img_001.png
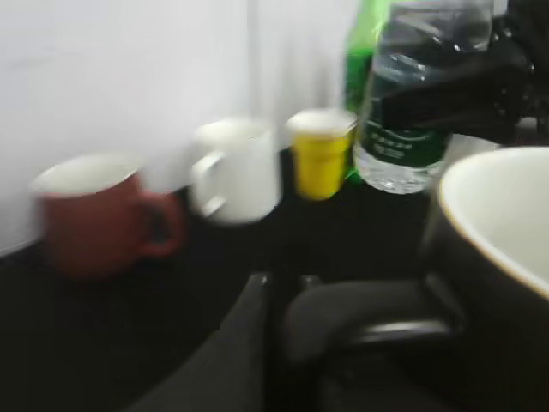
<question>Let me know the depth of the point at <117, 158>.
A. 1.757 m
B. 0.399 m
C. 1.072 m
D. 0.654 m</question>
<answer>B</answer>
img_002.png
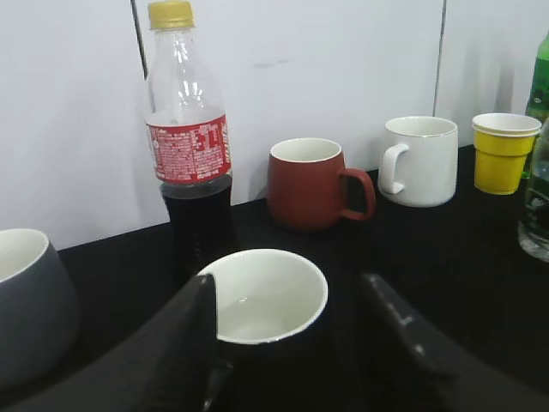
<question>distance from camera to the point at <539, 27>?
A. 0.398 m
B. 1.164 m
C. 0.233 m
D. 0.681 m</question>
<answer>D</answer>
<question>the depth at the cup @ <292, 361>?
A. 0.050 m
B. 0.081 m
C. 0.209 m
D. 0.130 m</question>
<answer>C</answer>
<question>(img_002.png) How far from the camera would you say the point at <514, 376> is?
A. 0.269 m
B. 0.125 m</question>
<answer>A</answer>
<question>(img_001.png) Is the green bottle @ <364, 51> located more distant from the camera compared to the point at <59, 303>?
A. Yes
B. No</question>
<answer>A</answer>
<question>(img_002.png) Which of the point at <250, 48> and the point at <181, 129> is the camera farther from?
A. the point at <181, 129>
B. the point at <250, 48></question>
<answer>B</answer>
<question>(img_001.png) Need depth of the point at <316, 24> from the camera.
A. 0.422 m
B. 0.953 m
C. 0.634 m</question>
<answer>C</answer>
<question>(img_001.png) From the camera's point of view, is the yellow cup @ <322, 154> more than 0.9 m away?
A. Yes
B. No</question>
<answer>B</answer>
